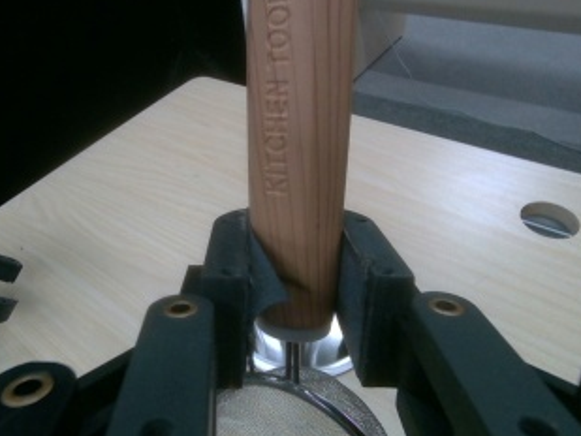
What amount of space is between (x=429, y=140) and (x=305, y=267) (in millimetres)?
474

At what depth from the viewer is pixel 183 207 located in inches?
18.57

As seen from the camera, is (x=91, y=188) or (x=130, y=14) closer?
(x=91, y=188)

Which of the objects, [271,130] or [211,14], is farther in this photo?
[211,14]

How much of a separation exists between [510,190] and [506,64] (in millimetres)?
1840

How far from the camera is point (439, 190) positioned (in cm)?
46.3

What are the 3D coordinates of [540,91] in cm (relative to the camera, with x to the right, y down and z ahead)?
(105.3, -53.8, 182.0)

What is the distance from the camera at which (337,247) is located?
9.6cm

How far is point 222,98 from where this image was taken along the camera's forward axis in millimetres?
625

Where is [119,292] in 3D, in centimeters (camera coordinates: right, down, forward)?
(-17.3, 7.5, 39.9)

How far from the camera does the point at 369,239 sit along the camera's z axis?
9.3 cm

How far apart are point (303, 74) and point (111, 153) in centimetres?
54.1

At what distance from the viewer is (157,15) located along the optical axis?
1230 mm

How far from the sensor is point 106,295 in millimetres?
396

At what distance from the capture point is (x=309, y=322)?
0.329ft

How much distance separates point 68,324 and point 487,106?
182.8 centimetres

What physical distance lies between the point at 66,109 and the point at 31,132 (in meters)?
0.119

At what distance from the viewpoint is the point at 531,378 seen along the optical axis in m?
0.057

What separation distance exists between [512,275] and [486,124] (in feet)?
4.857

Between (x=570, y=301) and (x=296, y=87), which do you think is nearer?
(x=296, y=87)

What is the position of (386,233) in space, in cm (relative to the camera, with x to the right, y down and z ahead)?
(9.7, 1.6, 42.8)

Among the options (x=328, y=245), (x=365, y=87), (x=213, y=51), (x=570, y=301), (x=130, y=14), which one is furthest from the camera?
(x=365, y=87)

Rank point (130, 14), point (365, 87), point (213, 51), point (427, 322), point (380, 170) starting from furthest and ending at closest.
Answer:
point (365, 87) > point (213, 51) > point (130, 14) > point (380, 170) > point (427, 322)
